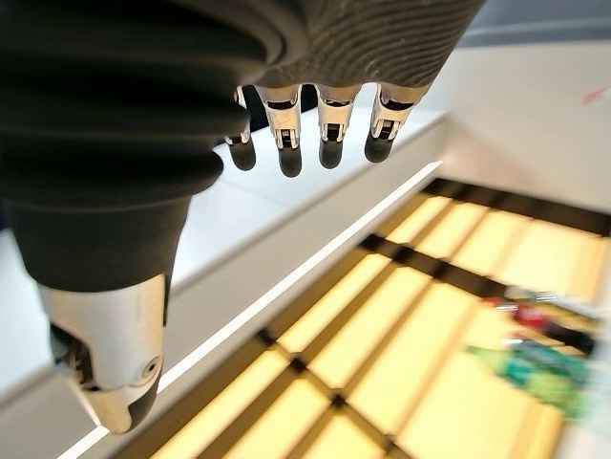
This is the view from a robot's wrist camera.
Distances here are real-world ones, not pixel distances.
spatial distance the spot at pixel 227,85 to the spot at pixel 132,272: 5 centimeters.
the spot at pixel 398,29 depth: 8 centimeters.
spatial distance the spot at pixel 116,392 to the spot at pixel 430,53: 12 centimeters.
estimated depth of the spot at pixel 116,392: 7 centimeters.
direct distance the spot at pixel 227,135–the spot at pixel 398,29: 5 centimeters.
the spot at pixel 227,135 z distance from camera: 7 centimeters.
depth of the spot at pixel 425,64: 9 centimeters.
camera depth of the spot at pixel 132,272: 7 centimeters.
